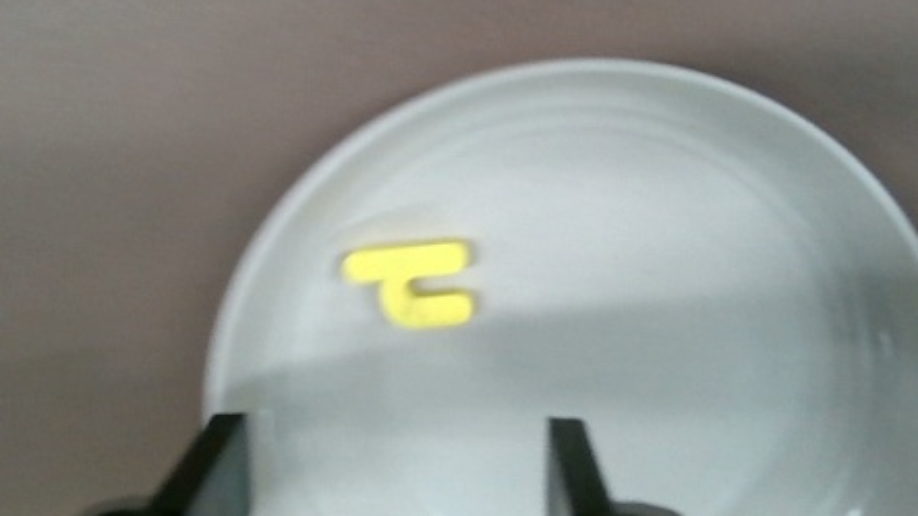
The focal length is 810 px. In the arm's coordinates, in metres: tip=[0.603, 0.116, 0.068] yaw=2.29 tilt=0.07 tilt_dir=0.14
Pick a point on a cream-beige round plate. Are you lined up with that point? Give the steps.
Cream-beige round plate: pixel (722, 208)
Going straight down, the gripper lands at: (422, 337)
Offset right in the picture ~ 0.083 m
Offset up in the picture ~ 0.038 m
Picture right, in the arm's axes = (cos(yaw), sin(yaw)) = (cos(2.29), sin(2.29)) = (-0.659, 0.752)
Picture up, in the arm's axes = (-sin(yaw), cos(yaw)) = (-0.752, -0.659)
Move = offset right * picture right + offset up * picture up = 0.083 * (-0.659, 0.752) + 0.038 * (-0.752, -0.659) = (-0.083, 0.037) m
Target = tip + move = (0.603, 0.116) + (-0.083, 0.037) = (0.520, 0.153) m
Distance to move = sqrt((-0.083)**2 + 0.037**2) = 0.091 m
Lined up (within 0.02 m)? 0.091 >= 0.02, so no
